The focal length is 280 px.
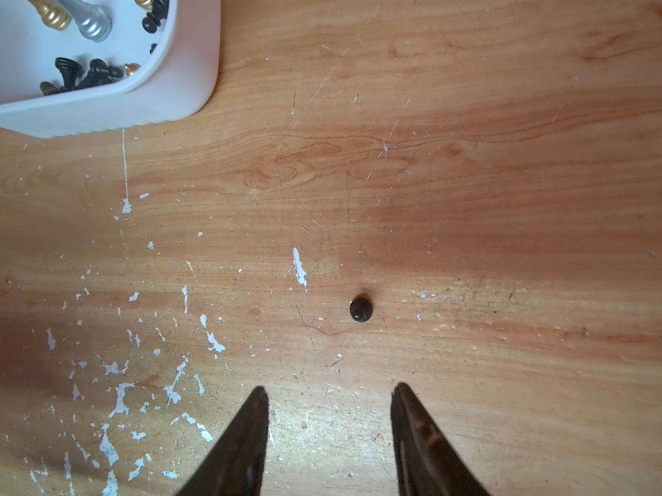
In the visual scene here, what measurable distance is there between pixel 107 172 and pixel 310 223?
207 millimetres

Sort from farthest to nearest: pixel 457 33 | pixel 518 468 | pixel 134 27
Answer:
pixel 134 27, pixel 457 33, pixel 518 468

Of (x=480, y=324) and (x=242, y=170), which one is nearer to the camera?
(x=480, y=324)

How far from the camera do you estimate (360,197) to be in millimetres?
206

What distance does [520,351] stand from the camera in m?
0.177

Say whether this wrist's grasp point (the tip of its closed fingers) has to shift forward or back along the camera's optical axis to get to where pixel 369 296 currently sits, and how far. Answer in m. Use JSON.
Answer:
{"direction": "forward", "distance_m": 0.104}

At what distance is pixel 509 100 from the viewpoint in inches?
7.33

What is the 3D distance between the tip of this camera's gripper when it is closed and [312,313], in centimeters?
11.4

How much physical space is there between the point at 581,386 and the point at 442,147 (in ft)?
0.536

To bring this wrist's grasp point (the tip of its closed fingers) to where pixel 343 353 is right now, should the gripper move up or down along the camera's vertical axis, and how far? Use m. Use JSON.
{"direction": "down", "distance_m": 0.022}

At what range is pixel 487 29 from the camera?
0.629ft

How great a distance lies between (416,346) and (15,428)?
1.247 ft

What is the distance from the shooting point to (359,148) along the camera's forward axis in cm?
20.8

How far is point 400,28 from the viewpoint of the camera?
206 millimetres

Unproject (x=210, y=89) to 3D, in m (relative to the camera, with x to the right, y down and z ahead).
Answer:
(-0.100, -0.123, 0.229)

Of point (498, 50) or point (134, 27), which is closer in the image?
point (498, 50)

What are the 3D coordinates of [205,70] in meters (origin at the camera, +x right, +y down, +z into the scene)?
(-0.098, -0.130, 0.216)

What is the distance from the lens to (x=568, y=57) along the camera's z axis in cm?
17.9

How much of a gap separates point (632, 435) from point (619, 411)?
1.3 centimetres

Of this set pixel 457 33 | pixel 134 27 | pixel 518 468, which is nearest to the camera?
pixel 518 468

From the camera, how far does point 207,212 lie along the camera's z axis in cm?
23.5

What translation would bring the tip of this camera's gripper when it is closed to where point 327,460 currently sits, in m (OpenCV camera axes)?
(-0.003, 0.092, 0.105)

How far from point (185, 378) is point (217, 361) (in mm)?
33

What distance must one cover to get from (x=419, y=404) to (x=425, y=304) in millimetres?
114

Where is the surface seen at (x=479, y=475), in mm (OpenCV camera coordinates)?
(94, 134, 179)

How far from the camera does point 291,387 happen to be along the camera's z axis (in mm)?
210
